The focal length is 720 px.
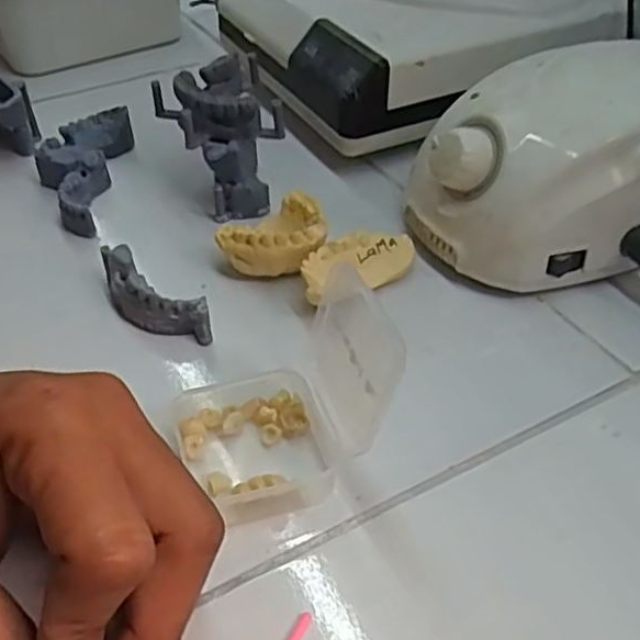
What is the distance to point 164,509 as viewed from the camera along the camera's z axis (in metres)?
0.202

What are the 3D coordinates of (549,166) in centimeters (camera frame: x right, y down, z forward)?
(10.1, -6.8, 32.1)

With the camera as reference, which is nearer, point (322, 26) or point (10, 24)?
point (322, 26)

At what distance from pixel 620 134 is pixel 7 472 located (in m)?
0.280

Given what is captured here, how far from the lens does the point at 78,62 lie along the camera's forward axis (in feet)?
1.809

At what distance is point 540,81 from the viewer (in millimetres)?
350

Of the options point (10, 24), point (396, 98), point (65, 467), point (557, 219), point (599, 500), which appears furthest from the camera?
point (10, 24)

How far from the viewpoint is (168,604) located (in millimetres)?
197

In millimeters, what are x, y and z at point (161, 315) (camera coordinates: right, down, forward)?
(-72, -2, 324)

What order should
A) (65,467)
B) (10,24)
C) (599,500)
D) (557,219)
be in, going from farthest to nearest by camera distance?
(10,24)
(557,219)
(599,500)
(65,467)

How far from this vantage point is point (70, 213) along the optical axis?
0.380 m

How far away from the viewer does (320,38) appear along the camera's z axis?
43.0cm

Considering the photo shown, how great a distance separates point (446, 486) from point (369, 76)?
0.231m

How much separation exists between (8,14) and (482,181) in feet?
1.203

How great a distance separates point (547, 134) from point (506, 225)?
45mm

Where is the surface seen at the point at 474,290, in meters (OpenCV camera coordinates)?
(0.076, -0.015, 0.355)

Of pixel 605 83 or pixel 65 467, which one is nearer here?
pixel 65 467

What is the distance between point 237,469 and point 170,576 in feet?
0.266

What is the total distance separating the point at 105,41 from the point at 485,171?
1.178 ft

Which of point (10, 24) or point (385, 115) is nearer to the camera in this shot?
point (385, 115)

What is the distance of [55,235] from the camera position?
0.531 meters

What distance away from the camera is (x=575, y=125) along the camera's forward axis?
1.074 feet

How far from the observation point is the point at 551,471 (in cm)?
27.9
